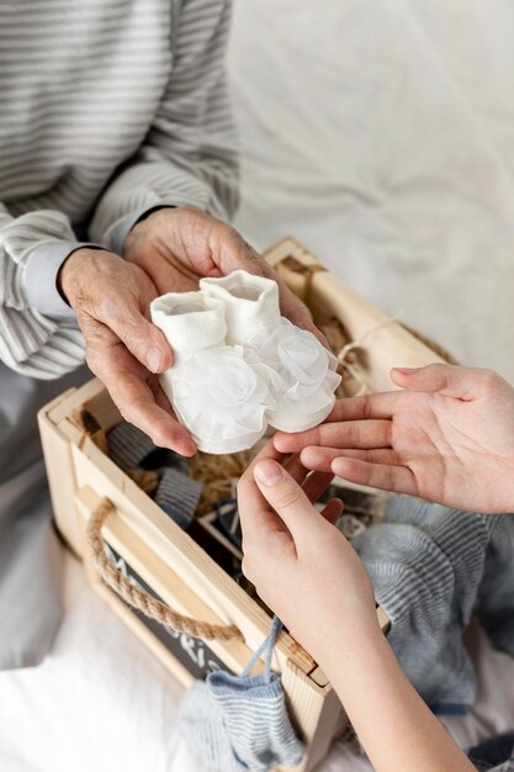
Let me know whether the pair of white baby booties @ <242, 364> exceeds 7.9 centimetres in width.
Yes
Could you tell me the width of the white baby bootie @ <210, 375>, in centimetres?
6.0
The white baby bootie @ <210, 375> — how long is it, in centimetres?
10.3
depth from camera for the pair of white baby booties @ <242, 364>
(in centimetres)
71.2
